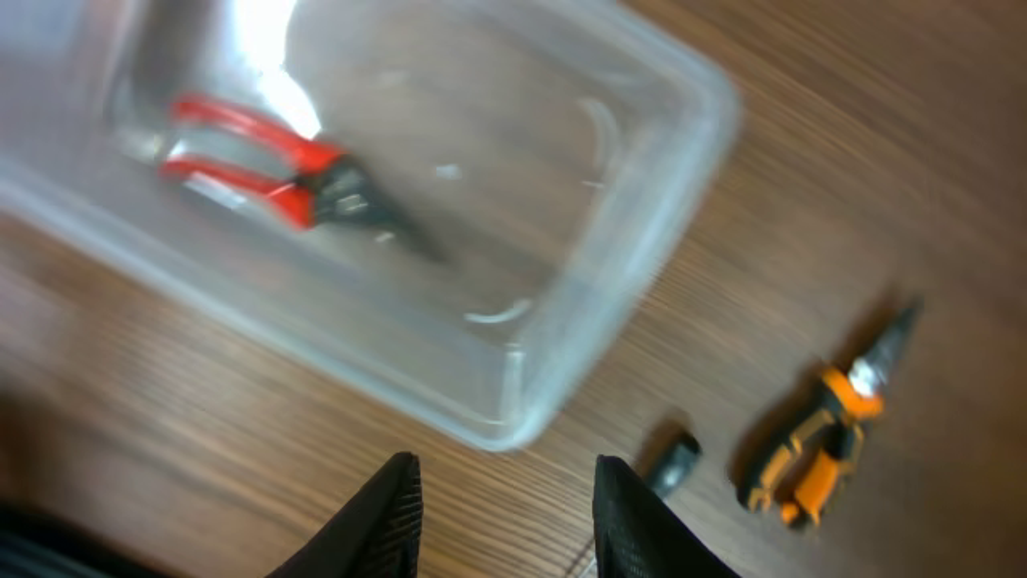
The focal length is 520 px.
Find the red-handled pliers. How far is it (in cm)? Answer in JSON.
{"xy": [329, 195], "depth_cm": 30.1}
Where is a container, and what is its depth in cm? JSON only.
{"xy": [536, 121], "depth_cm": 29.3}
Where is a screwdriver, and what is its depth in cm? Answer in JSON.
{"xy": [676, 459], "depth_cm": 32.1}
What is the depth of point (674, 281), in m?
0.312
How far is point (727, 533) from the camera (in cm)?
35.3
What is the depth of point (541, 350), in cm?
32.8
